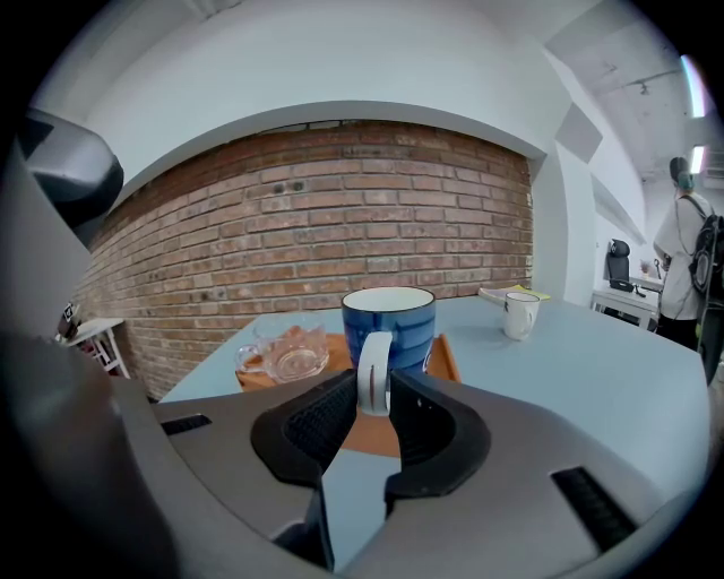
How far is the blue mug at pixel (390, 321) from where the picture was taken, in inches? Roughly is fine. Roughly 5in
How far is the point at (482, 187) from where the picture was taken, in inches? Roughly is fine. Roughly 22in
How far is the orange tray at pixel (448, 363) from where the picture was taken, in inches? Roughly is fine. Roughly 7in
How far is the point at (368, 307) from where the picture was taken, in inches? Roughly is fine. Roughly 6in
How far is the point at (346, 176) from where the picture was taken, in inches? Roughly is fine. Roughly 20in
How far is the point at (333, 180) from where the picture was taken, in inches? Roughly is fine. Roughly 20in
